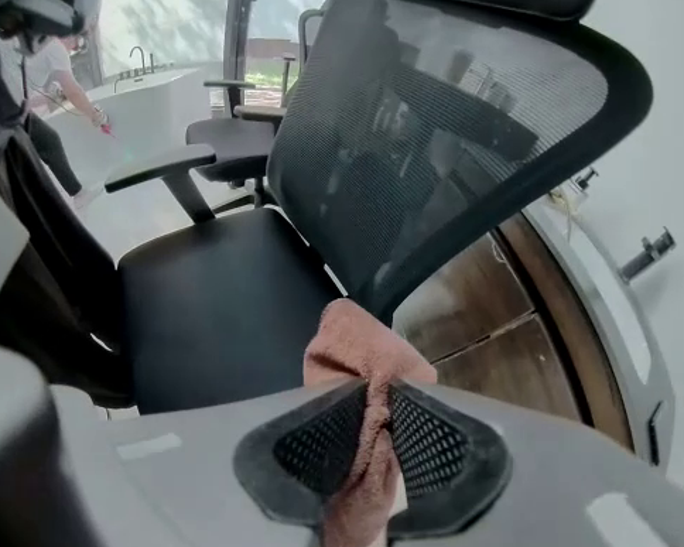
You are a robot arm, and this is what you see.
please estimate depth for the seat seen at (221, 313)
0.399 meters
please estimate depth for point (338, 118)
0.299 meters
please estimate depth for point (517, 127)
0.138 meters
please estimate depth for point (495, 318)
0.342 meters
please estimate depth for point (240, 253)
0.483 meters
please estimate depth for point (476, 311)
0.389 meters
